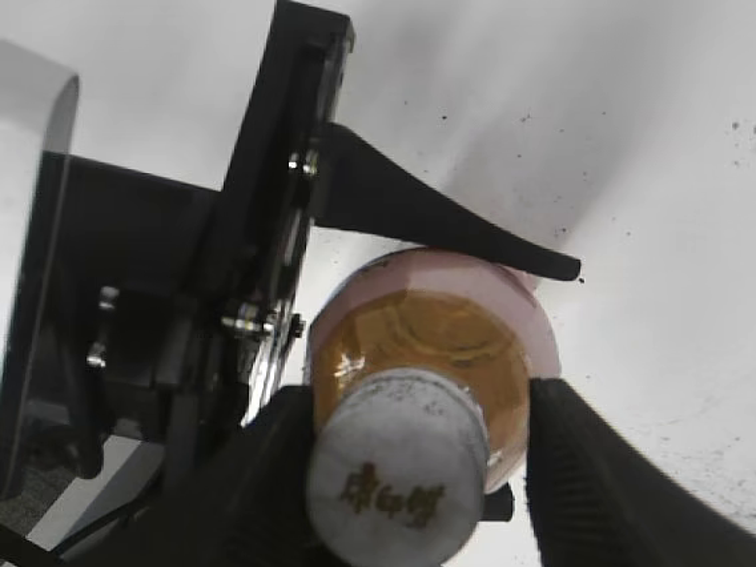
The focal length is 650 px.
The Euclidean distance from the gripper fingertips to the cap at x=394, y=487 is 2 cm.
